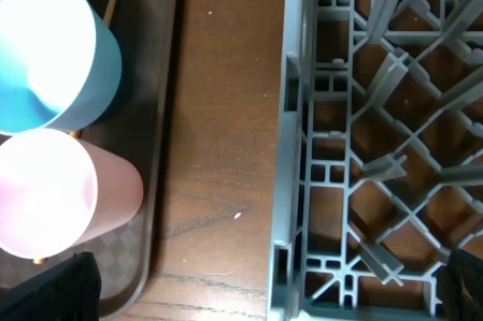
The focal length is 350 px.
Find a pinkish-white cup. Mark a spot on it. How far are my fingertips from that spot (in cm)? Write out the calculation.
Where the fingertips would meet: pixel (263, 281), depth: about 9.5 cm
Pinkish-white cup: pixel (60, 189), depth: about 25.4 cm
Forward = object depth - fingertip depth = 25.4 - 9.5 = 15.9 cm
Right of the fingertips: about -14.9 cm
Down from the fingertips: about -0.9 cm
Straight-line distance = sqrt(forward^2 + right^2 + down^2) = sqrt(15.9^2 + (-14.9)^2 + (-0.9)^2) = 21.8 cm
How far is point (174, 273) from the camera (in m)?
0.27
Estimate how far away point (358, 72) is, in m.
0.26
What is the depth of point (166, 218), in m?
0.28
